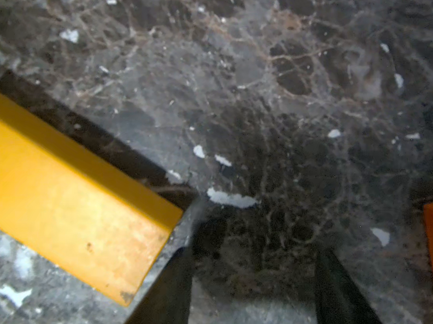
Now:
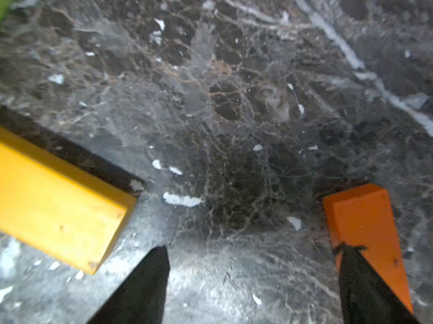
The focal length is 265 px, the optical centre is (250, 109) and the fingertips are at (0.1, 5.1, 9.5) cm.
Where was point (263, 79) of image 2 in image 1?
[346, 36]
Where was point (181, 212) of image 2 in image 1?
[230, 214]
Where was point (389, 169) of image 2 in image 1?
out of view
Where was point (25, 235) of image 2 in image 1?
[45, 249]
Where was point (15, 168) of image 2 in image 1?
[33, 164]
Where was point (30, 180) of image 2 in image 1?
[51, 180]
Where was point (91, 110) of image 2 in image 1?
[115, 78]
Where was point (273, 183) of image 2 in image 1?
[354, 183]
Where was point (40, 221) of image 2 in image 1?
[63, 234]
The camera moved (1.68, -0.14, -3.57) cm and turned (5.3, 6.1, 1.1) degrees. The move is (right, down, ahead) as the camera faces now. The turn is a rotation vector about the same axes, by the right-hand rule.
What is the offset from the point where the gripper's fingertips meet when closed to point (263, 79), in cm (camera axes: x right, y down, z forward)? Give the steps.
Match in image 1: (346, 36)
Lens distortion: small
Without the rotation = (346, 36) rotated by (-5.3, -6.1, -1.1) degrees = (312, 62)
Parallax in x = 312 - 263 = 49 px
Pixels from centre = 312 - 250 = 62 px
Depth = (focal length · move right - pixels from centre · move ahead) / parallax = (265 · 1.68 - 62 · (-3.57)) / 49 = (445.2 - (-221.34)) / 49 = 666.54 / 49 = 13.6 cm
Right of the camera = (x - centre x) · depth / focal length = (263 - 250) · 13.6 / 265 = 0.7 cm
Down from the camera = (y - centre y) · depth / focal length = (79 - 109) · 13.6 / 265 = -1.5 cm
From the fingertips = (right, down, depth) - fingertips = (0.7, -1.5, 13.6) - (0.1, 5.1, 9.5) = (0.6, -6.6, 4.1) cm
Between the fingers? no
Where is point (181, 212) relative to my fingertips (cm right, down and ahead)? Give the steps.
Match in image 1: (230, 214)
Lens distortion: small
Without the rotation = (230, 214) rotated by (-5.3, -6.1, -1.1) degrees = (202, 246)
Parallax in y = 246 - 212 = 34 px
Pixels from centre = 246 - 109 = 137 px
Depth = (focal length · move down - pixels from centre · move ahead) / parallax = (265 · (-0.14) - 137 · (-3.57)) / 34 = (-37.1 - (-489.09)) / 34 = 451.99 / 34 = 13.3 cm
Right of the camera ≈ -3.5 cm
Down from the camera ≈ 4.8 cm
From the fingertips = (right, down, depth) - fingertips = (-3.5, 4.8, 13.3) - (0.1, 5.1, 9.5) = (-3.6, -0.3, 3.8) cm
Between the fingers? no
